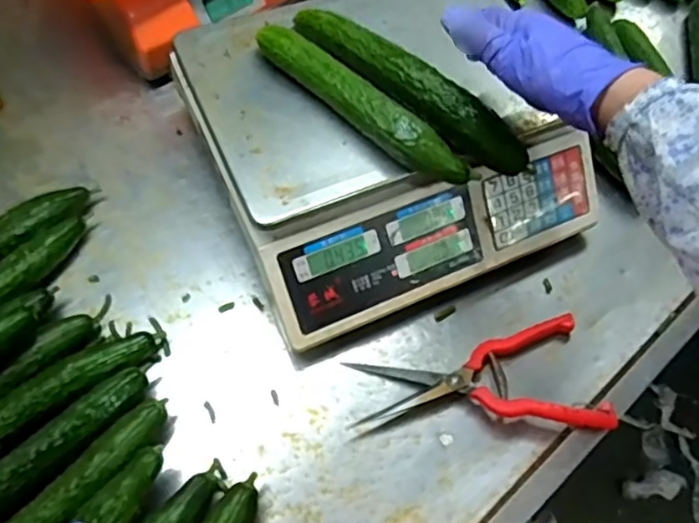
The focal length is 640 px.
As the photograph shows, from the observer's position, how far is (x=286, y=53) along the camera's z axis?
542mm

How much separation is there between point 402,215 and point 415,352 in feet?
0.428

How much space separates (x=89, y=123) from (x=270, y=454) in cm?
38.8

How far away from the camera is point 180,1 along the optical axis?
658mm

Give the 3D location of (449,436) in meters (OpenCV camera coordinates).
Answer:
(0.086, 0.150, 0.549)

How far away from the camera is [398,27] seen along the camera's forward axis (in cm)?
60.5

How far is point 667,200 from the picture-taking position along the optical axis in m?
0.385

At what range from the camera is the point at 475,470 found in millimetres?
539

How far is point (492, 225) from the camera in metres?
0.586

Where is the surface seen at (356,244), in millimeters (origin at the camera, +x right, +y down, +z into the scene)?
(6, -15, 546)

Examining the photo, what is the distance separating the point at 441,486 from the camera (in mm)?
528

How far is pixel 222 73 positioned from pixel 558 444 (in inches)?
17.16

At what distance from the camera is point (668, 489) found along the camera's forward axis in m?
1.322

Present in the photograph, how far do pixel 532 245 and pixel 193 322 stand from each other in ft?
1.070

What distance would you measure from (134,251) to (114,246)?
0.020m

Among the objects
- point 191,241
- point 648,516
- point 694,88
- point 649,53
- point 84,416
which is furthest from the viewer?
point 648,516

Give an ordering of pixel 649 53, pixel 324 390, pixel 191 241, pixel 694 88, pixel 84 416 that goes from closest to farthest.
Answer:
pixel 694 88 → pixel 84 416 → pixel 324 390 → pixel 191 241 → pixel 649 53

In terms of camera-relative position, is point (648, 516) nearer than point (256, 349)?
No

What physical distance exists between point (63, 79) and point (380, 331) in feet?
1.436

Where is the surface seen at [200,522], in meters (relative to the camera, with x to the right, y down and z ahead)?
(-0.110, 0.193, 0.485)

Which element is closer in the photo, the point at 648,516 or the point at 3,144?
the point at 3,144

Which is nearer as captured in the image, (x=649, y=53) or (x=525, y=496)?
(x=525, y=496)

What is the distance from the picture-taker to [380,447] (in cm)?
54.5
